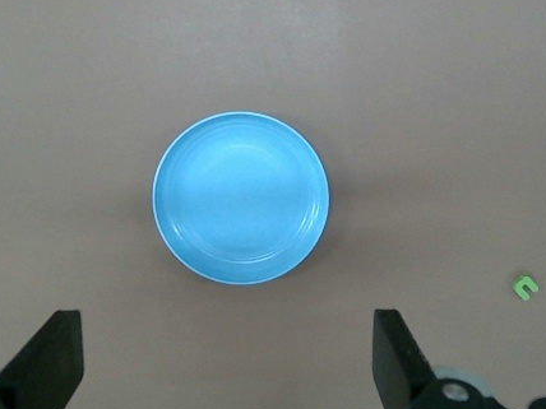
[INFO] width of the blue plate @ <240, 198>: 8 inches
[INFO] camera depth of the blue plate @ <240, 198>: 23 inches
